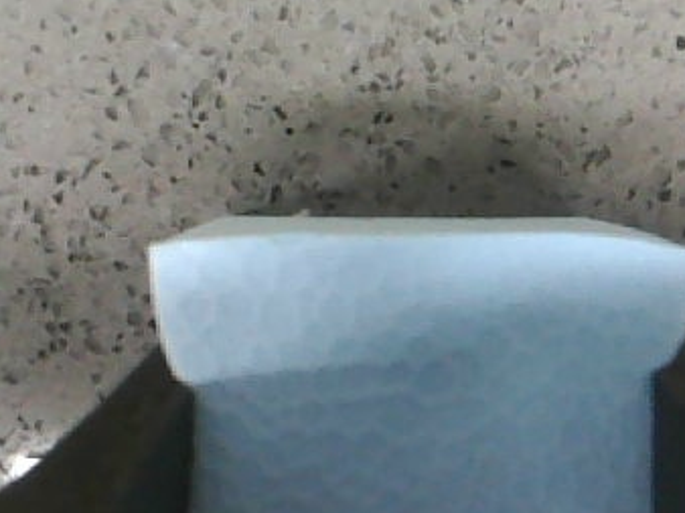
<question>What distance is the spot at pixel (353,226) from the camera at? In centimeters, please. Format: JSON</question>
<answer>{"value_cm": 11.0}</answer>
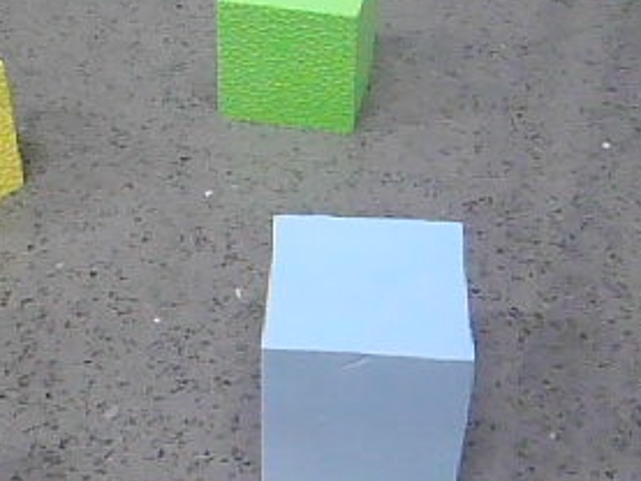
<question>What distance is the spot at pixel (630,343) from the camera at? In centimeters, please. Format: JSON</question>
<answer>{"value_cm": 40.5}</answer>
